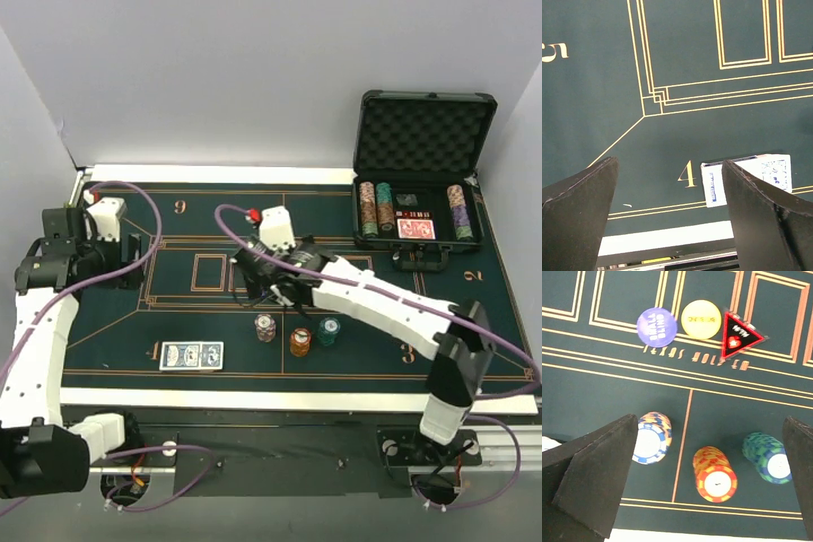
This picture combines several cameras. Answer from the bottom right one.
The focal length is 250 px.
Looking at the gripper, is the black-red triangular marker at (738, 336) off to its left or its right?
Right, as far as I can tell.

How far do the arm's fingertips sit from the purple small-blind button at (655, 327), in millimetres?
Looks like 191 millimetres.

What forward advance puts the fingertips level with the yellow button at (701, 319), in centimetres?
I'd say 18.3 centimetres.

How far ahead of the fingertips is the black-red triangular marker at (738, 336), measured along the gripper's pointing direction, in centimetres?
17.1 centimetres forward.

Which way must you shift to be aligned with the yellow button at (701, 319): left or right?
I'm going with left.

